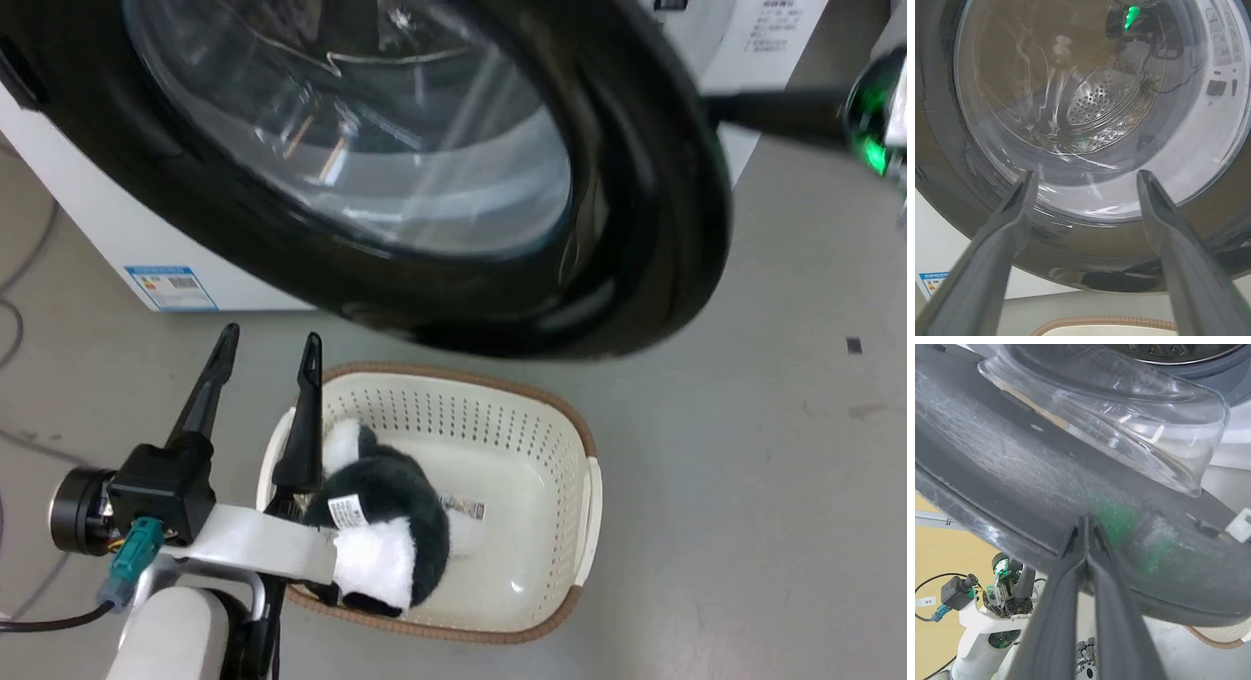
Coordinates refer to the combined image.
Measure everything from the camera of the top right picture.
Question: the depth at point (971,79) in centimetres?
Answer: 30.7

Question: how far away is point (985,124) from point (971,79)
Measure in centimetres.
Answer: 6.1

Question: Which is farther from the spot the photo was taken from, point (1020,97) or point (929,121)?
Answer: point (1020,97)

Question: What's the z-distance of point (1020,95) from the camera in centimetres?
Answer: 34.8

Question: Given point (1008,136) and point (941,58), return the one farther from the camera.
Answer: point (1008,136)

Question: What's the camera depth reading for point (985,124) in centimetres?
Answer: 34.0

Question: How far does point (941,58) sit from point (1008,136) in centimetres?
Answer: 12.8

Question: Checking: how far is point (929,121) from point (1020,95) in centimetres?
Answer: 11.8

